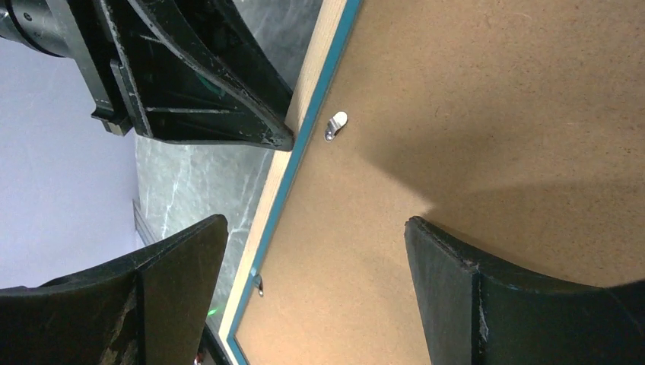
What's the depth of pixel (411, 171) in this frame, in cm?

It's 15.4 centimeters away.

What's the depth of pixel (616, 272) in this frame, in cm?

It's 10.4 centimeters away.

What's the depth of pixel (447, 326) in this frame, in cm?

It's 9.6 centimeters away.

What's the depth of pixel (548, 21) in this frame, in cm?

It's 10.4 centimeters away.

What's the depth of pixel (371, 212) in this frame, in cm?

It's 17.8 centimeters away.

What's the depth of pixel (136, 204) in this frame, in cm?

It's 65.1 centimeters away.

